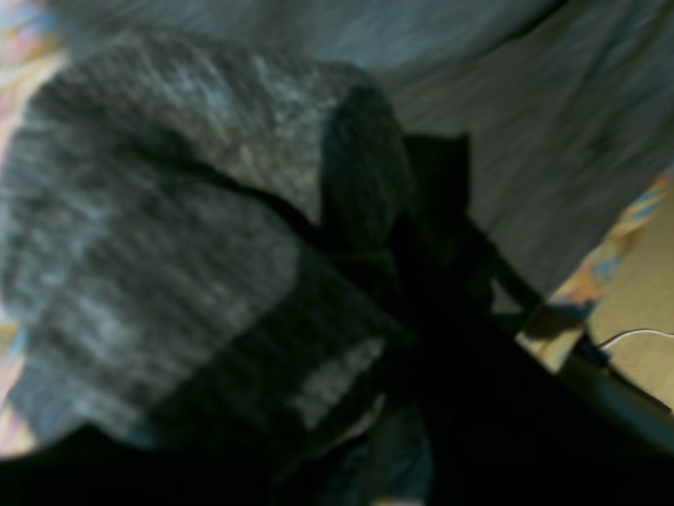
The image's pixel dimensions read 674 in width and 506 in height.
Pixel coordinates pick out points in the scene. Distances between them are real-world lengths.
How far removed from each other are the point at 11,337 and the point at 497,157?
246 millimetres

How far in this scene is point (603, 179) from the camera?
0.550ft

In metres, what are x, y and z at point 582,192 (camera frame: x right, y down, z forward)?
(0.114, -0.028, 0.169)

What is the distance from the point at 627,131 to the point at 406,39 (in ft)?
0.35

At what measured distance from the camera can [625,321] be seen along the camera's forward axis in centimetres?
84.7

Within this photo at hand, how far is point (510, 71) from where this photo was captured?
0.16m

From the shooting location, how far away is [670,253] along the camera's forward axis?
2.718 ft

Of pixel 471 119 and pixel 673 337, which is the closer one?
pixel 471 119

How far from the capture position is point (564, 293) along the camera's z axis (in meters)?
0.18

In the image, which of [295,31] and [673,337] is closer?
[295,31]

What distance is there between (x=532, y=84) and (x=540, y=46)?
16mm

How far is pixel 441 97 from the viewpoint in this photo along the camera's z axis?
6.47 inches

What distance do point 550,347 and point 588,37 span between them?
0.467 ft

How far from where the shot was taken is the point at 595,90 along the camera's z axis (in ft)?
0.53

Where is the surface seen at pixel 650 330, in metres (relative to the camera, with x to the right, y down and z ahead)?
(0.743, 0.184, 0.850)

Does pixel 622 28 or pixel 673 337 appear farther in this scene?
pixel 673 337

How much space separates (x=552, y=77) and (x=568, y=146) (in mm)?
31

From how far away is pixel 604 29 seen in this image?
0.16m

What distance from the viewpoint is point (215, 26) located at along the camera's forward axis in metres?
0.16

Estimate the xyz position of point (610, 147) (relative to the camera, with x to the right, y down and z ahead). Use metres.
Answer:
(0.124, -0.048, 0.165)

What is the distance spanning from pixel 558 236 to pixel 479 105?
0.233 ft
